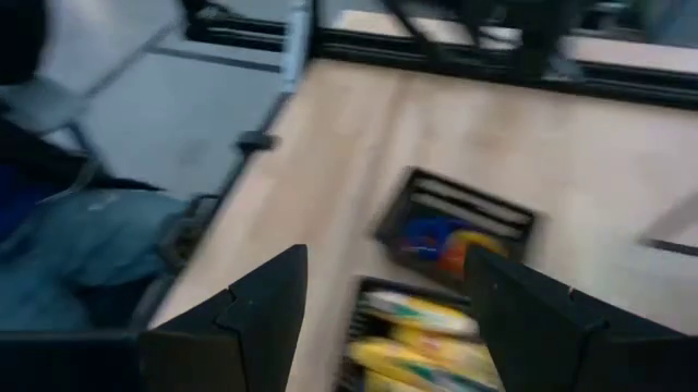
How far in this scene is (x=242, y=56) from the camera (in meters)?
2.084

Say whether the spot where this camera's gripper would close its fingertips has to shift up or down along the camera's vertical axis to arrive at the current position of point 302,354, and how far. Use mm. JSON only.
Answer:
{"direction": "down", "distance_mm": 135}

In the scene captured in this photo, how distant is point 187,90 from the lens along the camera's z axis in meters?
1.913

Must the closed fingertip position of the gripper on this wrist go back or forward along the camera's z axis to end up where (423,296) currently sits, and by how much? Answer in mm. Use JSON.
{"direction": "forward", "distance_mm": 218}

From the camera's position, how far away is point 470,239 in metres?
0.394

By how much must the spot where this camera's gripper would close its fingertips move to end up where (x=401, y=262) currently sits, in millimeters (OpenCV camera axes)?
(45, 53, 277)

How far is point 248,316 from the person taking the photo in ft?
0.208

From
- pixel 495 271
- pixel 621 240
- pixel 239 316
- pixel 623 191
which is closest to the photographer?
pixel 239 316

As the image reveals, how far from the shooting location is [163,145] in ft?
5.461

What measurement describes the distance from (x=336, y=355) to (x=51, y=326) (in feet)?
1.160

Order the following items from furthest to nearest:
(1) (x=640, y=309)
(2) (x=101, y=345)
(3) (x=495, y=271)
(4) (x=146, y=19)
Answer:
(4) (x=146, y=19), (1) (x=640, y=309), (3) (x=495, y=271), (2) (x=101, y=345)

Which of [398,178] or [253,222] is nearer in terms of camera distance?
[253,222]

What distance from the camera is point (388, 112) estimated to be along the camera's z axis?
0.552 m

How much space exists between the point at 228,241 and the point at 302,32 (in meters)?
0.364

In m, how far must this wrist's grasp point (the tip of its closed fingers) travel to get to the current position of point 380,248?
0.306

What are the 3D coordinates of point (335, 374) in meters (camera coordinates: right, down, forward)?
(-0.014, 0.167, 0.333)

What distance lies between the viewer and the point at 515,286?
0.255 feet

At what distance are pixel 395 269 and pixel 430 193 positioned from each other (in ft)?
0.330

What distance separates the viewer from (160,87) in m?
1.937

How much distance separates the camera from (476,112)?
1.787 feet

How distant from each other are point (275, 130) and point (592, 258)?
445 mm

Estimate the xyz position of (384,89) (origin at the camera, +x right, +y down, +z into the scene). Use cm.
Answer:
(5.6, -17.9, 58.6)

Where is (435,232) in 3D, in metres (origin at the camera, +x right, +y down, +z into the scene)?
(0.097, 0.040, 0.403)

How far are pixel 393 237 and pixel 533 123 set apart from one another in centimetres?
30.1

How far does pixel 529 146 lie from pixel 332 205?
0.293 m

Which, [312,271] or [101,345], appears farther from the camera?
[312,271]
